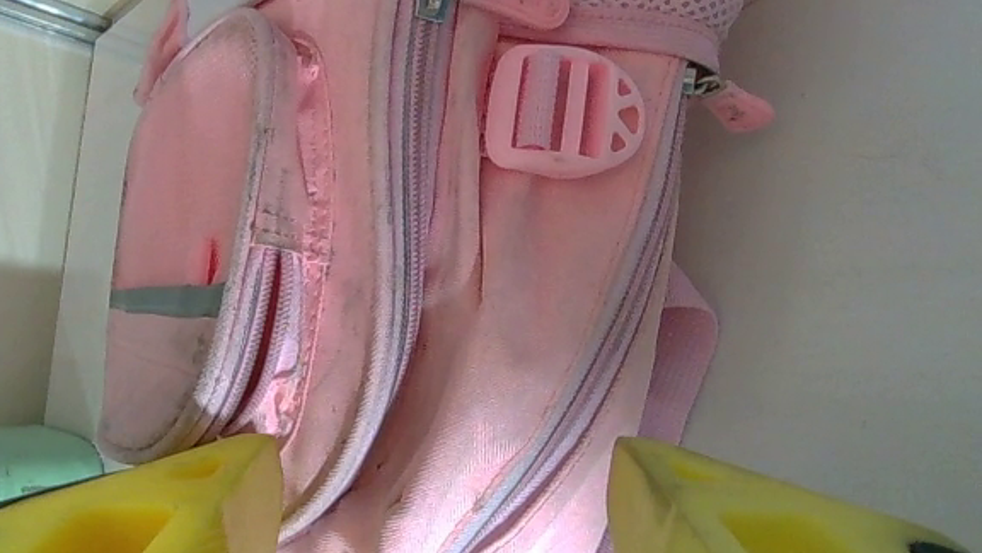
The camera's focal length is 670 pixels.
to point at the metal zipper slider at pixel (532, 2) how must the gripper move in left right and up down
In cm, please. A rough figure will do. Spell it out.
Right two centimetres / up five centimetres
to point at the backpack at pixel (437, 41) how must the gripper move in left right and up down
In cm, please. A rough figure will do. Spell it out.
Left zero centimetres / up four centimetres
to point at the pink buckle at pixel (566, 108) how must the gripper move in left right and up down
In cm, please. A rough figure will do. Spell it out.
Right three centimetres / up two centimetres
